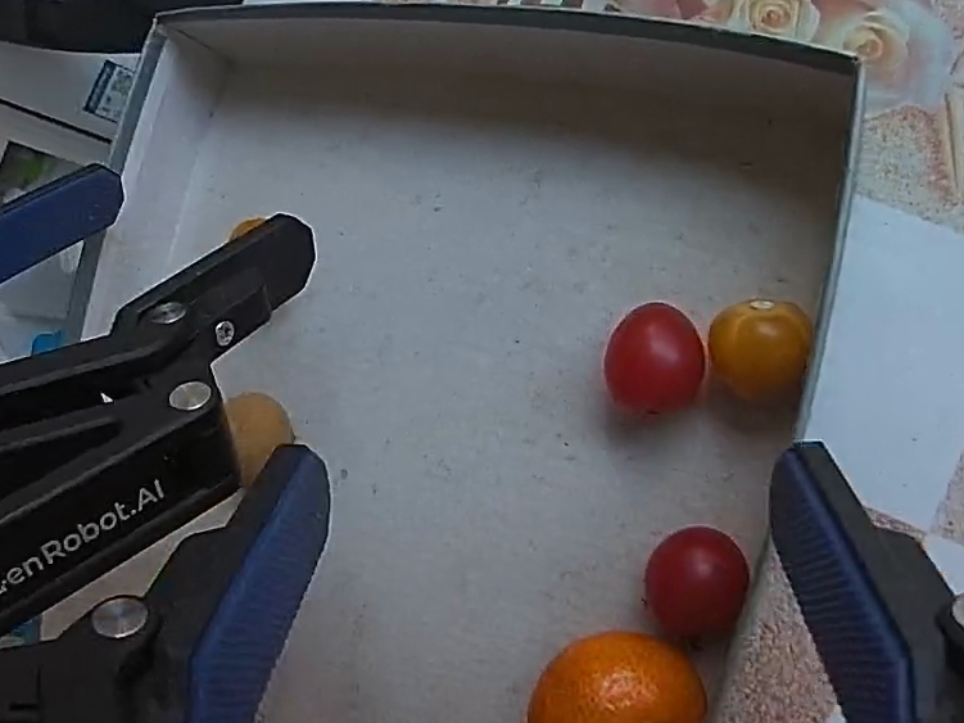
Which direction on screen, down or up, brings the shallow white tray located at (516, 49) to the orange located at (615, 710)? Answer: down
Is the width of the yellow tomato located at (760, 347) larger than 40 mm? Yes or no? Answer: No.
Going by the photo, to move the yellow tomato located at (760, 347) to where the orange located at (615, 710) is, would you go right or left? Answer: left
